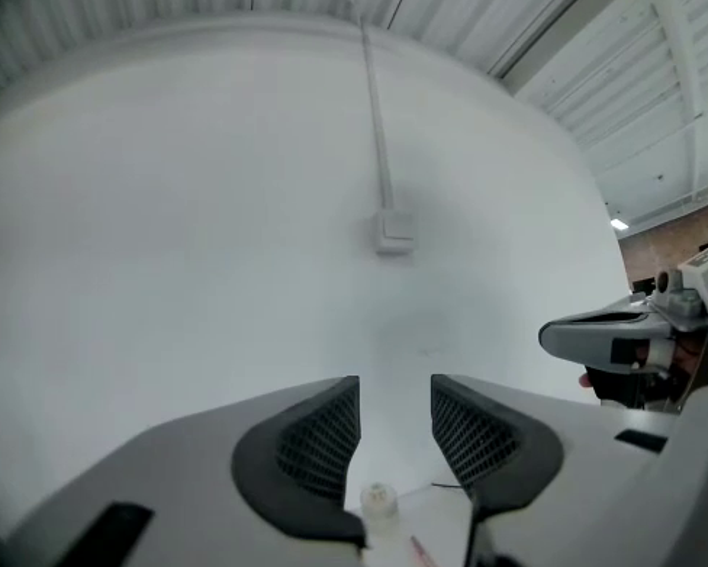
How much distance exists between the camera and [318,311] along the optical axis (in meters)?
0.42

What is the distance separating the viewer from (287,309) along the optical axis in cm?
40.6

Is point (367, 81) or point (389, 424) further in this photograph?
point (367, 81)

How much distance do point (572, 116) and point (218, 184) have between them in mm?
2425

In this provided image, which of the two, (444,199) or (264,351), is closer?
(264,351)

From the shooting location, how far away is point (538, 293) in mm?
555

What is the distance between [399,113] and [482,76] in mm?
927

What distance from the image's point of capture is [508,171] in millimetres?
642

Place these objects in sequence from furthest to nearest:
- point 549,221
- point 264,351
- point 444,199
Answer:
1. point 549,221
2. point 444,199
3. point 264,351

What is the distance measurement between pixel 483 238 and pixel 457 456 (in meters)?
0.60

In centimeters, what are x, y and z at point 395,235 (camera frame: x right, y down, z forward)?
(8.2, -9.7, 43.0)

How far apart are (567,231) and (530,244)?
1.247ft

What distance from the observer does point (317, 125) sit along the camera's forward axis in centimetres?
49.7

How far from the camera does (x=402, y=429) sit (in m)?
0.40

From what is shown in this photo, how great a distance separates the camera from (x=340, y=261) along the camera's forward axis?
44.4 cm

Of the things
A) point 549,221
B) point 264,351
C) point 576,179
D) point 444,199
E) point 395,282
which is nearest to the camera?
point 264,351

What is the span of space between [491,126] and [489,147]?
0.546 ft

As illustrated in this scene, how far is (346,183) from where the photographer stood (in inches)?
18.93

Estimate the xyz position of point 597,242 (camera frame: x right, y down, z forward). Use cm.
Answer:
(134.8, -21.6, 76.7)

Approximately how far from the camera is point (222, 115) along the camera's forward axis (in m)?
0.45

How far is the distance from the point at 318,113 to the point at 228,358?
612mm

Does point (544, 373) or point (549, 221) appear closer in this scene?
point (544, 373)

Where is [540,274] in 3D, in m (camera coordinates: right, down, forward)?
(0.619, -0.023, 0.574)
